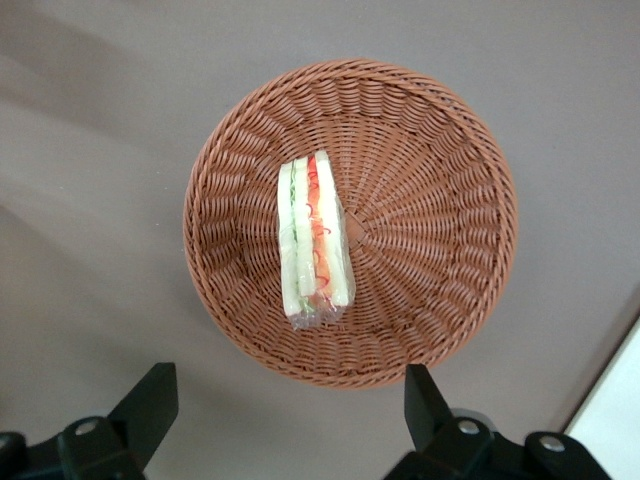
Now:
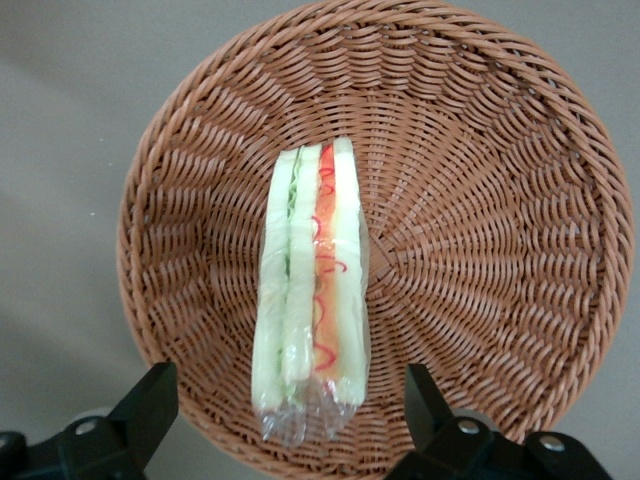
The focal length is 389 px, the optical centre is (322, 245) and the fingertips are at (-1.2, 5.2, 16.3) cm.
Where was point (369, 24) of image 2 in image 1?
[326, 79]
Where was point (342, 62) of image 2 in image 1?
[313, 102]
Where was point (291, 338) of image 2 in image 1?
[302, 272]
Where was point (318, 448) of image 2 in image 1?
[333, 362]
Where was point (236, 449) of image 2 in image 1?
[277, 367]
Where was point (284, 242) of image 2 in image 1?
[291, 221]
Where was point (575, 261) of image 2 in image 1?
[485, 211]
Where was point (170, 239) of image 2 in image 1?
[216, 232]
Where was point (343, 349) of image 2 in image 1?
[333, 276]
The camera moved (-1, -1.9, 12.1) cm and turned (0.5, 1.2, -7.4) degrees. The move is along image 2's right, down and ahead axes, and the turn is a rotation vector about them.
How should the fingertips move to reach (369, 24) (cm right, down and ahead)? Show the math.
Same point in image 1: (326, 79)
Lens distortion: small
Corrected for the turn = (326, 79) rotated by (-0.5, -1.2, 7.4) degrees = (339, 84)
Parallax in y = 84 - 24 = 60 px
Pixels from centre = 84 - 245 = -161 px
Depth = (focal length * move down - pixels from centre * move ahead) / parallax = (389 * (-1.9) - (-161) * 12.1) / 60 = (-739.1 - (-1948.1)) / 60 = 1209 / 60 = 20.1 cm
Right of the camera = (x - centre x) * depth / focal length = (369 - 322) * 20.1 / 389 = 2.4 cm
Down from the camera = (y - centre y) * depth / focal length = (24 - 245) * 20.1 / 389 = -11.4 cm
From the fingertips = (right, down, depth) - fingertips = (2.4, -11.4, 20.1) - (-1.2, 5.2, 16.3) = (3.6, -16.6, 3.8) cm
If I closed now, would that point be between the fingertips? no
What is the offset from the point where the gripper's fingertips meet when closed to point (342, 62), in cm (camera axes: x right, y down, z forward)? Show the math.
Same point in image 1: (313, 102)
Lens distortion: small
Corrected for the turn = (313, 102) rotated by (-0.5, -1.2, 7.4) degrees = (323, 105)
Parallax in y = 105 - 62 = 43 px
Pixels from centre = 105 - 245 = -140 px
Depth = (focal length * move down - pixels from centre * move ahead) / parallax = (389 * (-1.9) - (-140) * 12.1) / 43 = (-739.1 - (-1694)) / 43 = 954.9 / 43 = 22.2 cm
Right of the camera = (x - centre x) * depth / focal length = (342 - 322) * 22.2 / 389 = 1.1 cm
Down from the camera = (y - centre y) * depth / focal length = (62 - 245) * 22.2 / 389 = -10.4 cm
From the fingertips = (right, down, depth) - fingertips = (1.1, -10.4, 22.2) - (-1.2, 5.2, 16.3) = (2.3, -15.6, 5.9) cm
If I closed now, would that point be between the fingertips? no
